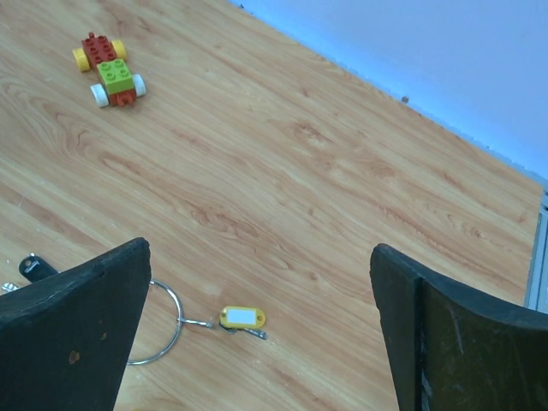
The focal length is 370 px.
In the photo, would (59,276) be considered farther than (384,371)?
No

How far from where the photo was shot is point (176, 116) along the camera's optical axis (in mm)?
484

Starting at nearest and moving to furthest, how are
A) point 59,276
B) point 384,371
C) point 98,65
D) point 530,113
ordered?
point 59,276
point 384,371
point 98,65
point 530,113

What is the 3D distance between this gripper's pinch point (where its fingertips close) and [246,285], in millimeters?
271

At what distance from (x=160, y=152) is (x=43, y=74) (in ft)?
0.614

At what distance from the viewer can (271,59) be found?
566 mm

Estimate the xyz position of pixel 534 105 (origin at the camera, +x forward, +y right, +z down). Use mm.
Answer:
(514, 370, -141)

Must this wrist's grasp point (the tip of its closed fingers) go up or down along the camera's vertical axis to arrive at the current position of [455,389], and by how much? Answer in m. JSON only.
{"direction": "down", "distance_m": 0.023}

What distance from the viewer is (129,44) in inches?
20.42

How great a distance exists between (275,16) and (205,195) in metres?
0.345

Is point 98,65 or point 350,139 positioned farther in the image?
point 350,139

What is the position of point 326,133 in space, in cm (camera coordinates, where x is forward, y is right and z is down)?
(52.8, 7.6, -10.4)

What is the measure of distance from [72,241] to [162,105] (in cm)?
20.8

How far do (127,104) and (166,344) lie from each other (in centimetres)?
30.2

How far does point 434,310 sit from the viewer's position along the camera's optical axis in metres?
0.088

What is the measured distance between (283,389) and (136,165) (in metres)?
0.301

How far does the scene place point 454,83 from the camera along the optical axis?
54.6 centimetres

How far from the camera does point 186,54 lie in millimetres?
533

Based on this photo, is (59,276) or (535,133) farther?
(535,133)

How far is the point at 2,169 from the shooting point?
1.328ft

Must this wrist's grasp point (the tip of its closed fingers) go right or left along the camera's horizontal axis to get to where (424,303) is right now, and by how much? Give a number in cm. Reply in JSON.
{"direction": "right", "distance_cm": 4.4}

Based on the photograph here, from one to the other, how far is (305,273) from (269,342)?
0.288ft

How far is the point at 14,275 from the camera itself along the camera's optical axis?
0.363 metres

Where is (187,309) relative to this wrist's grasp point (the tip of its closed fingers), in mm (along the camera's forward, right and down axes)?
(236, -84, 92)

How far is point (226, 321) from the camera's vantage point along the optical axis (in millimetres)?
383

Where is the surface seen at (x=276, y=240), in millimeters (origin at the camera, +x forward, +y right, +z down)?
(441, 3, 41)

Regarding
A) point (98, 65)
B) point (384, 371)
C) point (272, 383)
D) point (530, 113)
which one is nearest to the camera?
point (272, 383)
